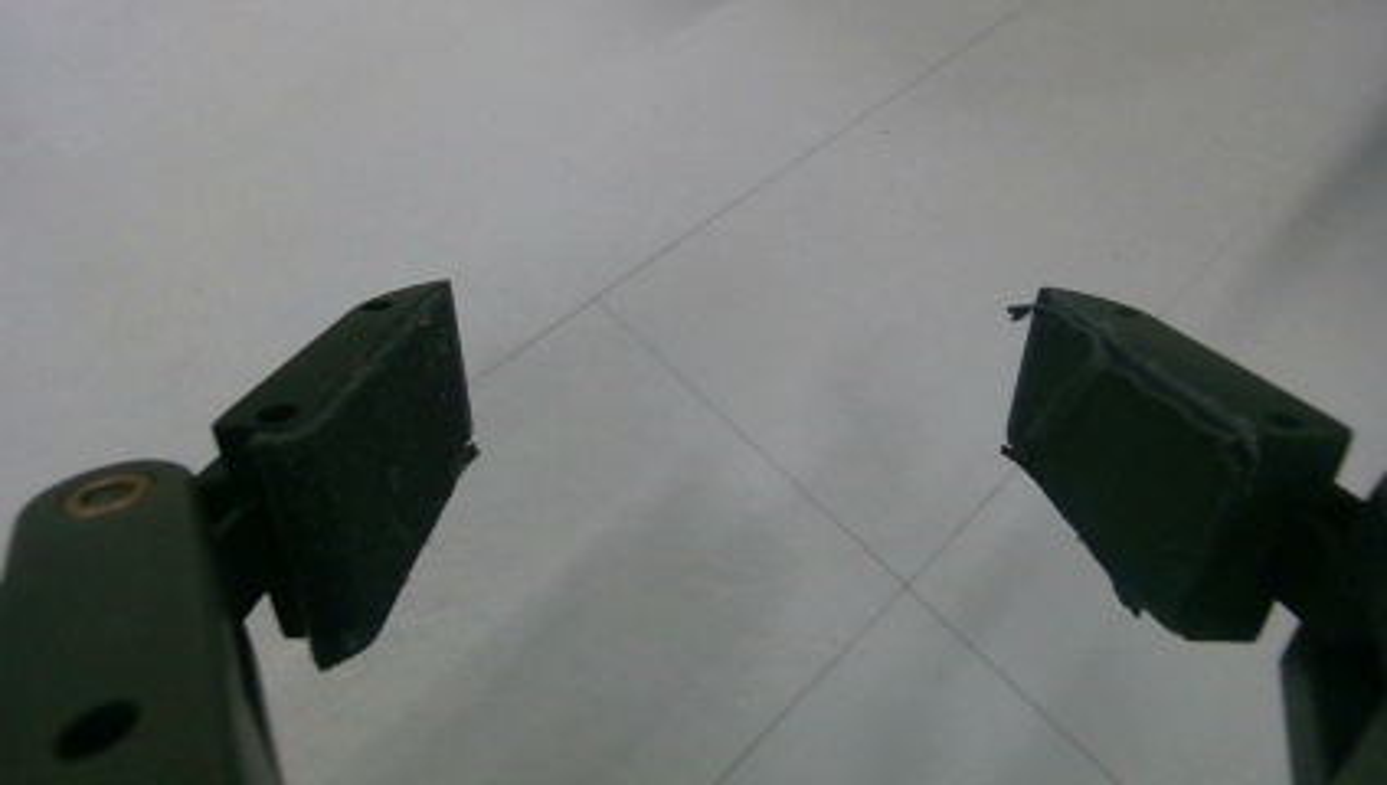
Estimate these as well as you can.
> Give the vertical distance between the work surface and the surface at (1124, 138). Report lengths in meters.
0.000
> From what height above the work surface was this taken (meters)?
0.127
